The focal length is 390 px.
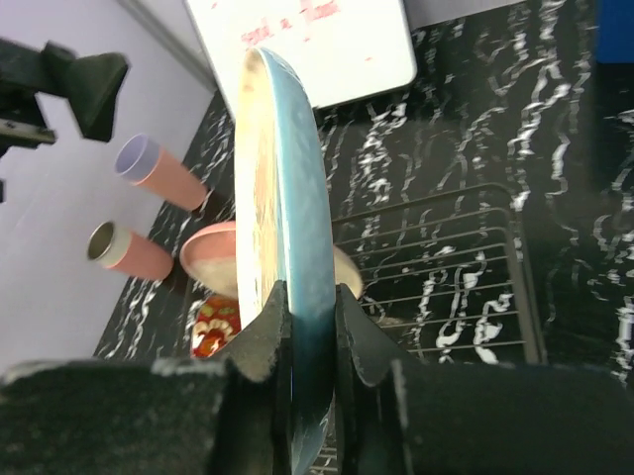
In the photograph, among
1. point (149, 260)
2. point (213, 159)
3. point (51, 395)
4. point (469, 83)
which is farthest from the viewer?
point (213, 159)

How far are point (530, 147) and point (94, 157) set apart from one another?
0.758 metres

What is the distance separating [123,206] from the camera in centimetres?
80.8

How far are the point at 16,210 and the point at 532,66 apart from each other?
841 millimetres

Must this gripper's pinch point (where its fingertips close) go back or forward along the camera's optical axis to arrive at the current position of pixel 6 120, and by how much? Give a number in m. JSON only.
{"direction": "forward", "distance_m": 0.141}

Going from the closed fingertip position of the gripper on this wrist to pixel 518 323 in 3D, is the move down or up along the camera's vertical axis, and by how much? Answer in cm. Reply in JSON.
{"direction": "down", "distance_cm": 6.5}

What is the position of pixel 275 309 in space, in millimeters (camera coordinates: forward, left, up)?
(112, 13, -20)

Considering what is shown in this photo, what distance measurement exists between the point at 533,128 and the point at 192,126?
0.741m

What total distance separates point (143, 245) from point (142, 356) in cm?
19.6

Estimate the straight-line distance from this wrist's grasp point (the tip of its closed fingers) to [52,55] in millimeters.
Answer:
327

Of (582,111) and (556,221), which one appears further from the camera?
(582,111)

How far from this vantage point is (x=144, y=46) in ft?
2.685

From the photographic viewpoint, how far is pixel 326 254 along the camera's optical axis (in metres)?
0.109

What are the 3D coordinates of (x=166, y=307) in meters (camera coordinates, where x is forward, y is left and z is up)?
(0.702, 0.280, -0.119)

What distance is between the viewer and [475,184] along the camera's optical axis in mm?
490

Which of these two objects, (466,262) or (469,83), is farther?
(469,83)

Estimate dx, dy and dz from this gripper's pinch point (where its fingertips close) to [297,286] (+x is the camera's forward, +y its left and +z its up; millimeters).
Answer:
(-44, 5, 7)

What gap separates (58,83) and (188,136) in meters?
0.626

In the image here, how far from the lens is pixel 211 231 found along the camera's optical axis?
37.9 cm

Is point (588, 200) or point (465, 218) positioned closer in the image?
point (588, 200)

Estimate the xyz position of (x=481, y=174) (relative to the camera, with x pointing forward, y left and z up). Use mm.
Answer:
(491, -205, 85)

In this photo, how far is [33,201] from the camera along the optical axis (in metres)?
0.677

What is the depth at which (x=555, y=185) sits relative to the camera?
0.438 metres

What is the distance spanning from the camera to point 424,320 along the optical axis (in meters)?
0.451

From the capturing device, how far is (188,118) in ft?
3.017

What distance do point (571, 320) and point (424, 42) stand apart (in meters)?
0.499

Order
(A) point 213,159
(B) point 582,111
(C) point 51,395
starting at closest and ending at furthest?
(C) point 51,395, (B) point 582,111, (A) point 213,159
